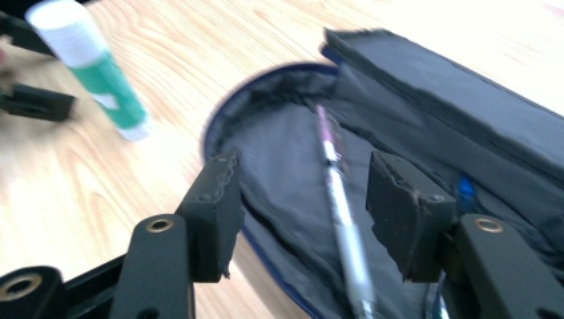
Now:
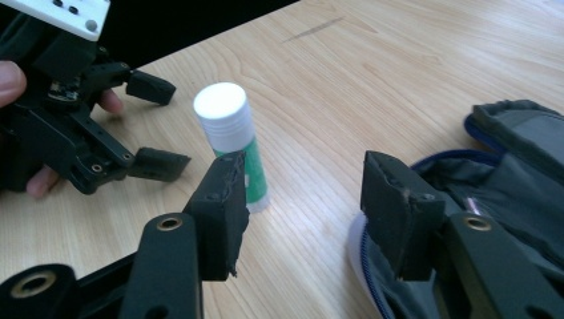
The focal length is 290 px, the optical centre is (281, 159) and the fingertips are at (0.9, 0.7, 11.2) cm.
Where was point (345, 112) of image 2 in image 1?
[231, 51]
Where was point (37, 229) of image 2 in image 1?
out of view
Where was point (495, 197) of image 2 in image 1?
[344, 106]
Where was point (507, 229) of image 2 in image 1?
[345, 126]
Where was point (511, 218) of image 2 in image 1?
[352, 119]
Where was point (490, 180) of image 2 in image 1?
[337, 91]
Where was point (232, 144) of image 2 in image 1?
[79, 58]
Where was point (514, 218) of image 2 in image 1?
[355, 120]
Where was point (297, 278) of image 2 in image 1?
[171, 188]
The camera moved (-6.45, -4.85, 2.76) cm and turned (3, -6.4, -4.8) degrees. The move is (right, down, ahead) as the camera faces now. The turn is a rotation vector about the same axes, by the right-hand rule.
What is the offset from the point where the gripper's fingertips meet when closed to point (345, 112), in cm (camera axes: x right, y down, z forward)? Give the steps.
Same point in image 1: (231, 51)
Lens distortion: small
Without the rotation = (231, 51) rotated by (-3, 6.4, 4.8) degrees = (273, 67)
Disparity in x = 273 - 345 = -72 px
Pixels from centre = 273 - 281 = -8 px
Depth = (focal length * move right - pixels from centre * move ahead) / disparity = (290 * (-6.45) - (-8) * 2.76) / (-72) = (-1870.5 - (-22.08)) / (-72) = -1848.42 / (-72) = 25.7 cm
Right of the camera = (x - centre x) * depth / focal length = (345 - 281) * 25.7 / 290 = 5.7 cm
Down from the camera = (y - centre y) * depth / focal length = (112 - 159) * 25.7 / 290 = -4.2 cm
From the fingertips = (right, down, depth) - fingertips = (5.7, -4.2, 25.7) - (0.9, 0.7, 11.2) = (4.8, -4.9, 14.5) cm
Between the fingers? no
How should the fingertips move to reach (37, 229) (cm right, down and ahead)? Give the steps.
Same point in image 1: out of view, so can't triangulate
Depth by eye ~ 21.6 cm
Right of the camera ~ -18.3 cm
Down from the camera ~ 5.3 cm
From the fingertips = (right, down, depth) - fingertips = (-18.3, 5.3, 21.6) - (0.9, 0.7, 11.2) = (-19.2, 4.6, 10.4) cm
Between the fingers? no
